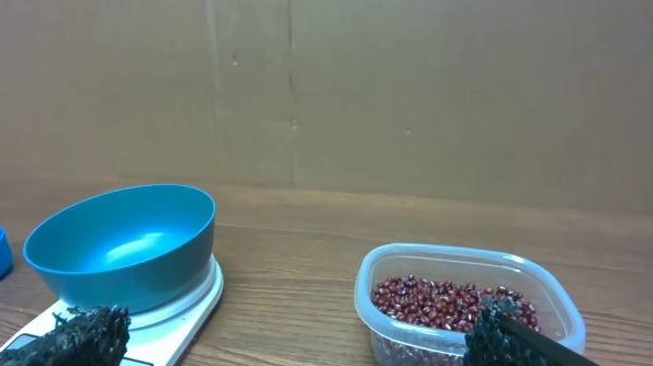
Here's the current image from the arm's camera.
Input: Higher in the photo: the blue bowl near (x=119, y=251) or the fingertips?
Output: the blue bowl near (x=119, y=251)
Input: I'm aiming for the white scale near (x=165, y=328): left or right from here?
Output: left
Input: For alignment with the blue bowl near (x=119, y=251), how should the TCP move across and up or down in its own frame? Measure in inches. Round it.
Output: 8 inches to the left, 6 inches down
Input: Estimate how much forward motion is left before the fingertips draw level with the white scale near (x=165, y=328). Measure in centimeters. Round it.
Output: 17 centimeters
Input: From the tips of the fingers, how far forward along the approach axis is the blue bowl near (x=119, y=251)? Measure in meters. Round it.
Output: 0.26 meters
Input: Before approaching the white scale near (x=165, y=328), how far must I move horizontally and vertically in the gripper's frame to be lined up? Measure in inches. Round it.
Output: 5 inches to the left, 7 inches down
